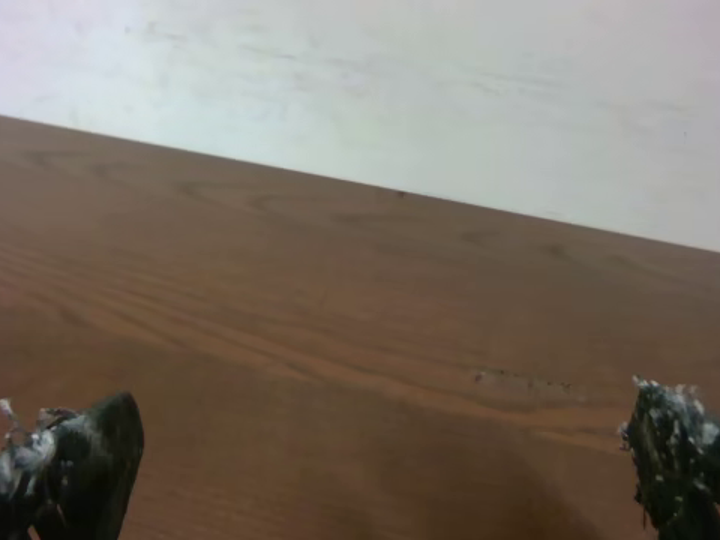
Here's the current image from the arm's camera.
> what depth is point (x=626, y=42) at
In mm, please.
Roughly 477 millimetres.
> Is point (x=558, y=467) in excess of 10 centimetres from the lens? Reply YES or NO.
YES.
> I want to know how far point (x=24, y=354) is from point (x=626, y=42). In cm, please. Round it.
Roughly 59 centimetres.
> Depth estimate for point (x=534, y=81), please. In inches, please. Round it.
Roughly 20 inches.
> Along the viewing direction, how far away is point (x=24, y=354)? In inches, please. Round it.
Roughly 13 inches.
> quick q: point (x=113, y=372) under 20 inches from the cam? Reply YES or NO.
YES.
